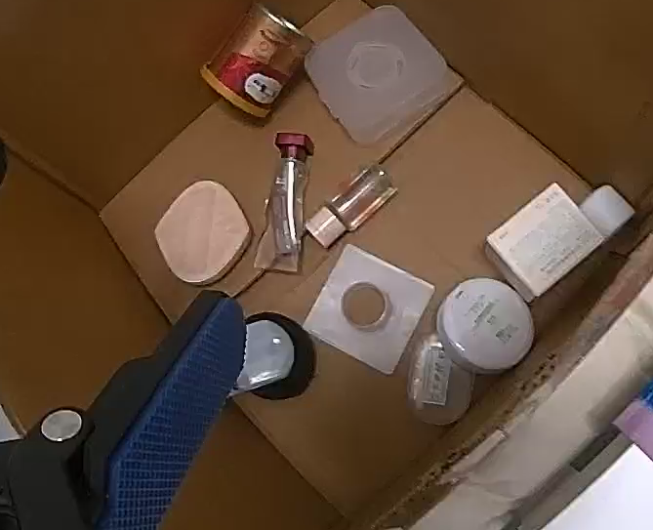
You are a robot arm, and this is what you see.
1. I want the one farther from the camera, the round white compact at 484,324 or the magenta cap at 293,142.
That's the magenta cap.
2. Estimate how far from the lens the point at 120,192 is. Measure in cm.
About 44.7 cm from the camera.
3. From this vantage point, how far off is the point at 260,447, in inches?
Its depth is about 14.7 in.
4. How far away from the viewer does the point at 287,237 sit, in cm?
It's roughly 40.5 cm from the lens.
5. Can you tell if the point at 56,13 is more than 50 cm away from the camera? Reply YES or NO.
NO.
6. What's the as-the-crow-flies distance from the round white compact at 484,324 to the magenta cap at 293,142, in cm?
roughly 17.5 cm
